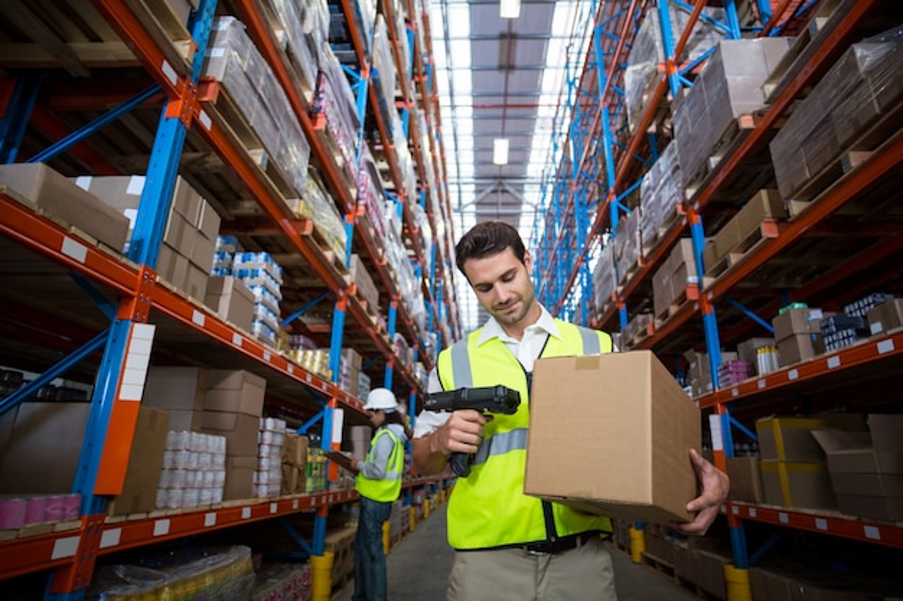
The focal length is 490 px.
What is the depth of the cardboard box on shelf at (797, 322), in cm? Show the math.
Edge pixels: (773, 326), (822, 316)
Actual span ≈ 38.1 cm
Apparent span = √((822 − 773)² + (326 − 316)²) = 50 px
Distance = focal length × actual span / apparent span = 490 × 38.1 / 50 = 373.4 cm
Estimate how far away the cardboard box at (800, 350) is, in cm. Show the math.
Edge pixels: (777, 354), (823, 342)
Actual span ≈ 35.1 cm
Apparent span = √((823 − 777)² + (354 − 342)²) = 48 px
Distance = focal length × actual span / apparent span = 490 × 35.1 / 48 = 358.3 cm
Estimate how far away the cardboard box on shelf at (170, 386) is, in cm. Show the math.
Edge pixels: (144, 388), (205, 388)
Actual span ≈ 36.2 cm
Apparent span = 205 − 144 = 61 px
Distance = focal length × actual span / apparent span = 490 × 36.2 / 61 = 290.8 cm
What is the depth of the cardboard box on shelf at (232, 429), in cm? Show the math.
Edge pixels: (200, 428), (259, 428)
Actual span ≈ 36.6 cm
Apparent span = 259 − 200 = 59 px
Distance = focal length × actual span / apparent span = 490 × 36.6 / 59 = 304.0 cm
